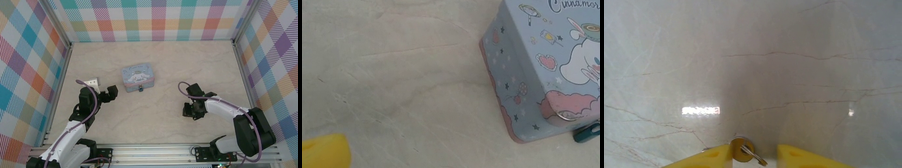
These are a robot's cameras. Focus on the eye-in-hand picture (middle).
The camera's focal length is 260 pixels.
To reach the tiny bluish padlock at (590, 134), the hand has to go right.
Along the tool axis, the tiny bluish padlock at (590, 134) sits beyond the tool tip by 12 cm.
